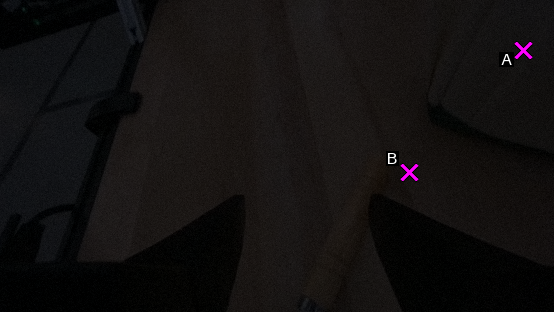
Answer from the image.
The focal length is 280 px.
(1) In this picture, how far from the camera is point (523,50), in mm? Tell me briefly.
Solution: 115 millimeters from the camera.
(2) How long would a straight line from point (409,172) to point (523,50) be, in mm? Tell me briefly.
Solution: Around 84 millimeters.
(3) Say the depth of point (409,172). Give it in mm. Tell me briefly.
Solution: Close to 176 millimeters.
